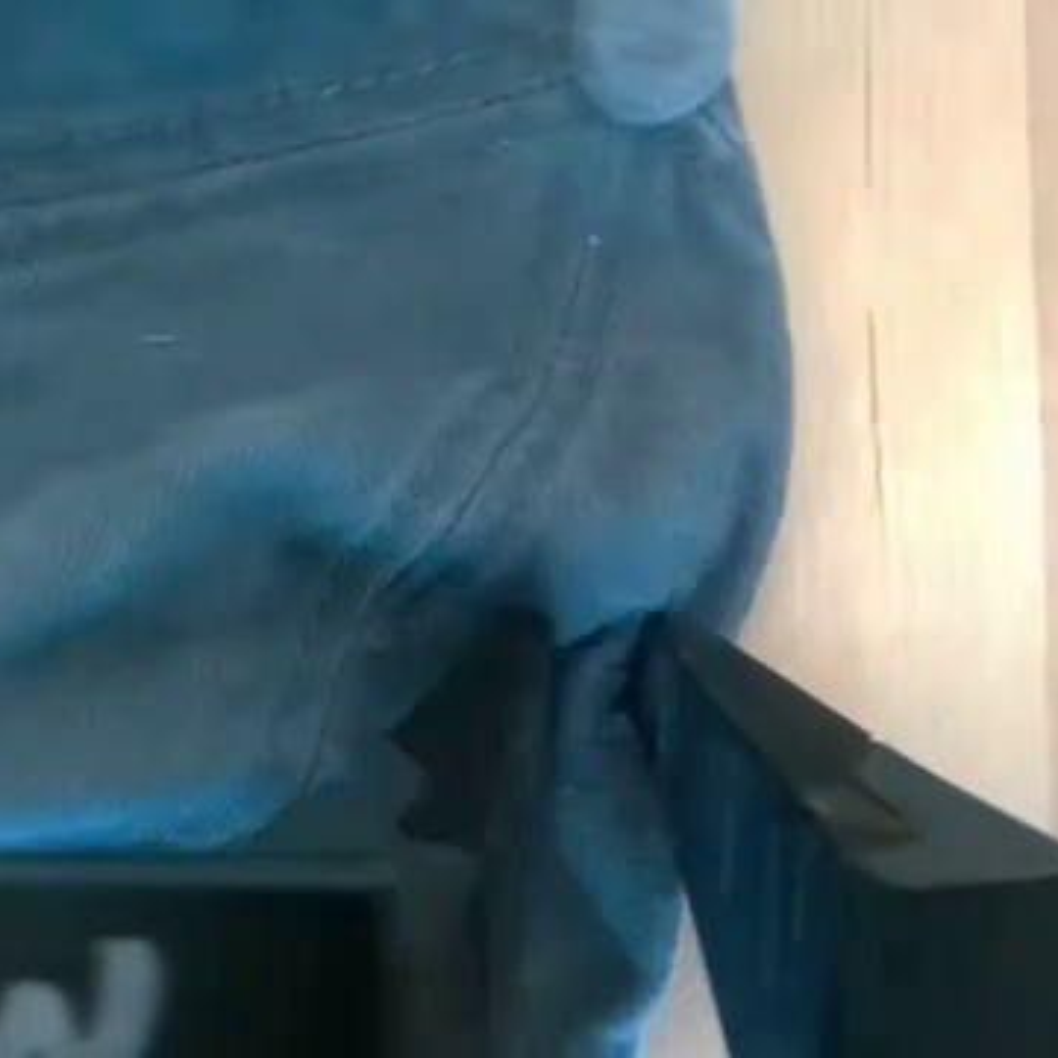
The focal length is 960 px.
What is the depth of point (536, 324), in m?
0.10
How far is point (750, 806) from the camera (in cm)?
7.7
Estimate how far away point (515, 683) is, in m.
0.09
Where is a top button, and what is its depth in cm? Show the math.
Position in the image: (653, 45)
Opposite edges: (580, 63), (733, 63)
Size in the image = 733 - 580 = 153 px
Physical size: about 1.6 cm
Depth = focal length * physical size / size in the image = 960 * 1.6 / 153 = 10.0 cm
